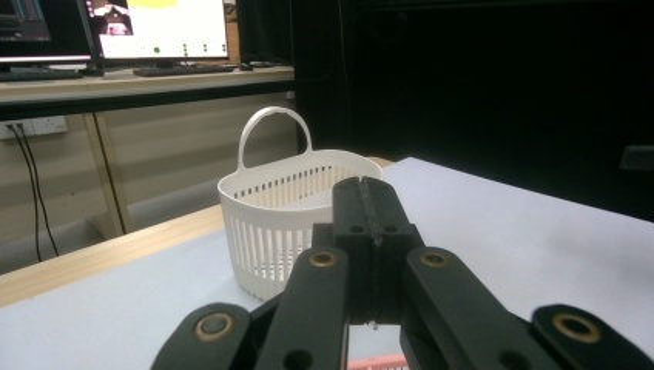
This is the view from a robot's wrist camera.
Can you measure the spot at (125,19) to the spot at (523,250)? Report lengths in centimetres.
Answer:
172.1 centimetres
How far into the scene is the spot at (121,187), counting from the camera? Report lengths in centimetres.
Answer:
134.1 centimetres
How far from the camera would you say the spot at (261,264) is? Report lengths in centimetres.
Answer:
27.8 centimetres
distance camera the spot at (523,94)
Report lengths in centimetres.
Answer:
105.7 centimetres
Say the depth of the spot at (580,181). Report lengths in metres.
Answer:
0.989 metres
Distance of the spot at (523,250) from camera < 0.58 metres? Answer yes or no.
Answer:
Yes
